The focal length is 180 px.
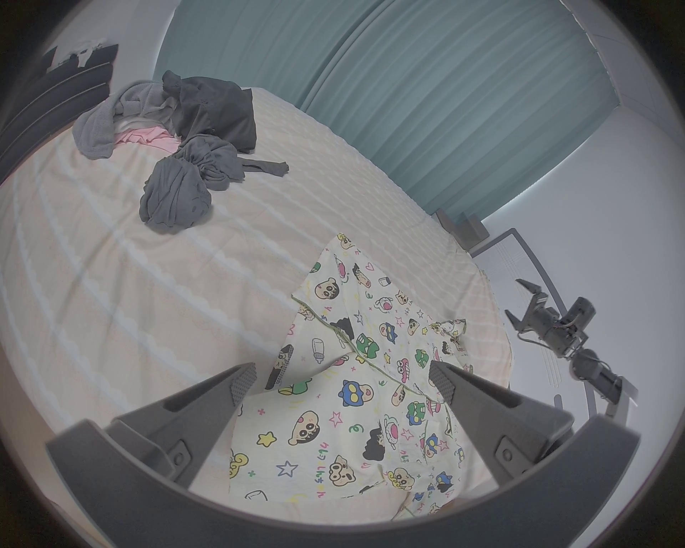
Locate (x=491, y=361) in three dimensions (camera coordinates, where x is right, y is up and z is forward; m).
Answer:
(0.564, -0.332, 0.533)

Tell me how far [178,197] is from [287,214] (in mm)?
214

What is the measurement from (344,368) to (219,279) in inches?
8.82

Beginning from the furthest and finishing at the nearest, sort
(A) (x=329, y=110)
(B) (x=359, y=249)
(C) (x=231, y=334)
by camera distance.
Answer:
(A) (x=329, y=110) > (B) (x=359, y=249) > (C) (x=231, y=334)

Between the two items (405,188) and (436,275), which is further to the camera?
(405,188)

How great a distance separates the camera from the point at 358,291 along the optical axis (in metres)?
0.375

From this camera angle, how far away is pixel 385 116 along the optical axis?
1005 mm

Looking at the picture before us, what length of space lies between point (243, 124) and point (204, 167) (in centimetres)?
18.7

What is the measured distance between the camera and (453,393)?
0.216ft

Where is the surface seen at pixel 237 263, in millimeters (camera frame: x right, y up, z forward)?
(-160, 16, 259)

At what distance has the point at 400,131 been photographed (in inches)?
41.84

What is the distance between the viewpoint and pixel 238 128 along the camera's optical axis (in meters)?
0.327

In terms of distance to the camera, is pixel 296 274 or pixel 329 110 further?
pixel 329 110

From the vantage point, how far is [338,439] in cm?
20.1

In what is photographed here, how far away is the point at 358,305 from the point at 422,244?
569 millimetres

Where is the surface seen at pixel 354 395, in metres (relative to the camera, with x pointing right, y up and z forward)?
(0.019, -0.185, 0.250)

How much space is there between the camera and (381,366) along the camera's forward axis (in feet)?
1.004

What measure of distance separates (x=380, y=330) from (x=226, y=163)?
0.453 m

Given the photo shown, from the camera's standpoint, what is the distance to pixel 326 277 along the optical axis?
337 millimetres

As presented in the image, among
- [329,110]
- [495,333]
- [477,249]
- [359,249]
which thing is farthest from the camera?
[477,249]

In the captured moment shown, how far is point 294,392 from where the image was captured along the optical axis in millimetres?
188

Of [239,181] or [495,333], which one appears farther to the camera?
[495,333]

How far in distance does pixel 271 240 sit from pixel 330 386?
0.845ft
